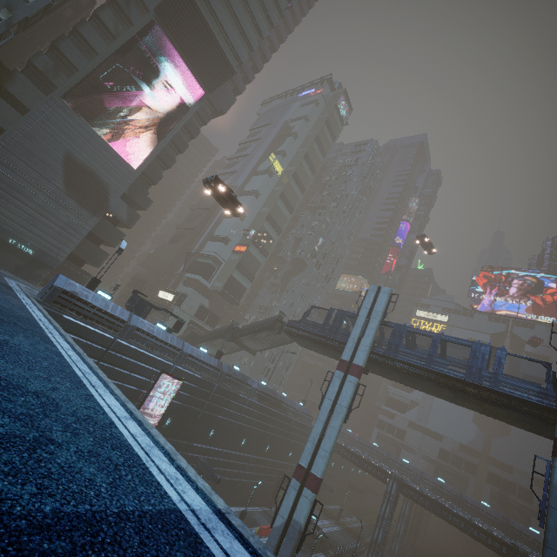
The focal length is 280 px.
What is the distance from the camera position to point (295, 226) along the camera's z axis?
71.8 metres

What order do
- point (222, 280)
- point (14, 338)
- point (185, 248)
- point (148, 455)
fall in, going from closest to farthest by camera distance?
point (148, 455) < point (14, 338) < point (222, 280) < point (185, 248)

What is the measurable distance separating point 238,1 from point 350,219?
51807 millimetres

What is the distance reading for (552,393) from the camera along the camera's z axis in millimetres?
18109

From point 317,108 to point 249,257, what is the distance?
41.9 metres

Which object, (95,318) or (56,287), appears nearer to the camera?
(56,287)

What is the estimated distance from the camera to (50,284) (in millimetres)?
19203

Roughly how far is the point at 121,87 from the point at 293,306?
164 feet

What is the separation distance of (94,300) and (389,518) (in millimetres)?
47648

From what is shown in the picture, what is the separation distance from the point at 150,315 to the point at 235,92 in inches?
1569

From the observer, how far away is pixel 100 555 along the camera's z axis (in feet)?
8.43

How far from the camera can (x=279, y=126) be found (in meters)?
68.2

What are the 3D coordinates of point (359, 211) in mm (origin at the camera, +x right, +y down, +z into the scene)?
(22681, -18557, 77625)

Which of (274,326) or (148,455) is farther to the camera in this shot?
(274,326)

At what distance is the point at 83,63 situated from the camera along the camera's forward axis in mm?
28672

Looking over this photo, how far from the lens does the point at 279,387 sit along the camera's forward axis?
61531 millimetres

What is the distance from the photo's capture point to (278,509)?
70.2 ft

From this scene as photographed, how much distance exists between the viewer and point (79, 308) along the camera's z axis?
19688 mm

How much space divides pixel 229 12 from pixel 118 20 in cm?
1263

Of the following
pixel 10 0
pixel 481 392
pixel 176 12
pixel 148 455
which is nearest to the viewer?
pixel 148 455

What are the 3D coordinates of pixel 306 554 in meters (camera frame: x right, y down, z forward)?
(3.29, 32.18, 32.44)

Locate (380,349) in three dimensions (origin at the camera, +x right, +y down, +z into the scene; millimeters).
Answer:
(9249, 6415, 25188)
